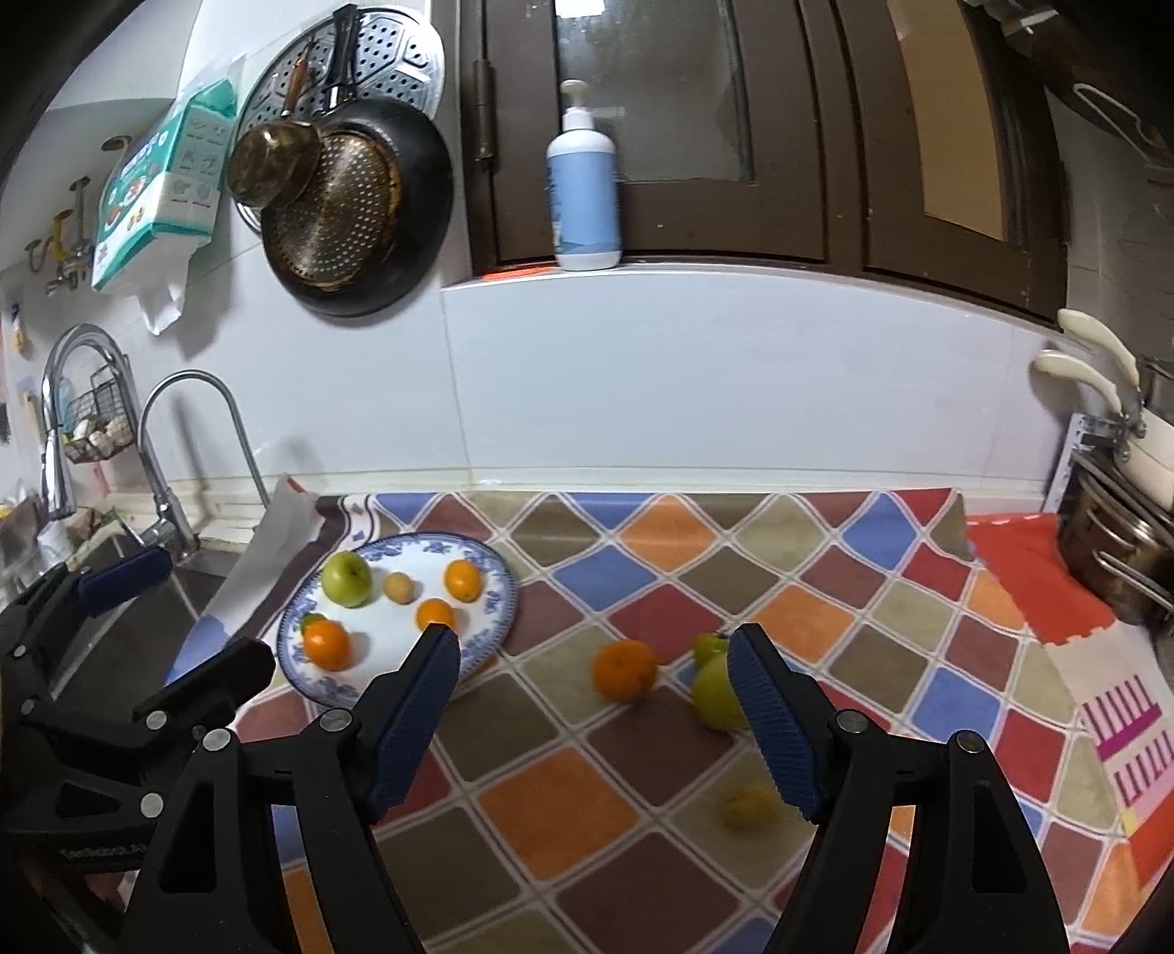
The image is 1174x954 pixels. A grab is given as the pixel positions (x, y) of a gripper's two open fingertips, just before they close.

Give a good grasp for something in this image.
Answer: [[378, 606], [426, 587]]

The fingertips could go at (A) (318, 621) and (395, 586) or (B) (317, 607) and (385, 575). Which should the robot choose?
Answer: B

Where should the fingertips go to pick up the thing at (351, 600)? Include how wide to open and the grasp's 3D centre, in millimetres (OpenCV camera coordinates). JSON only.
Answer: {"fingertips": [[307, 599], [395, 575]], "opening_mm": 89, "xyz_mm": [-217, 74, 360]}

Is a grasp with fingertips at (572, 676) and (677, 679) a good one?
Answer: Yes

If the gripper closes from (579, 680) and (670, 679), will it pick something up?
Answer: Yes

